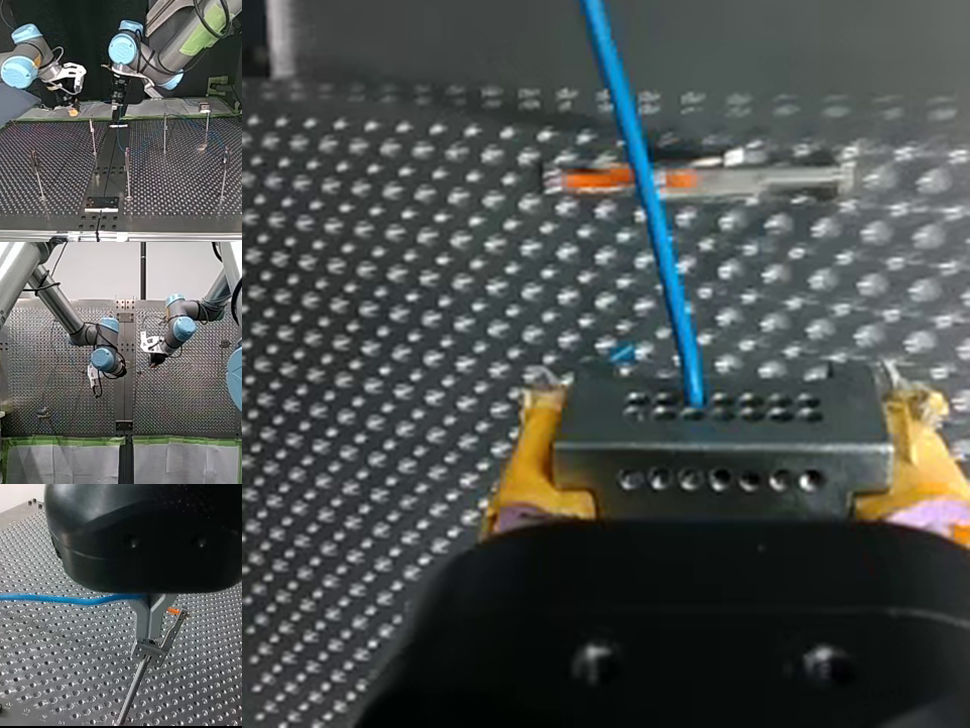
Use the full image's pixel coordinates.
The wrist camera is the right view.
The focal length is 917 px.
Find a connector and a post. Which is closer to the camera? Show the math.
Connector: pixel (722, 437), depth: about 12.0 cm
Post: pixel (777, 179), depth: about 36.6 cm
Compare the depths: 12.0 < 36.6
Answer: connector
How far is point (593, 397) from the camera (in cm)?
12.9
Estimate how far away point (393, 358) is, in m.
0.471
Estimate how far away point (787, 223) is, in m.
0.369
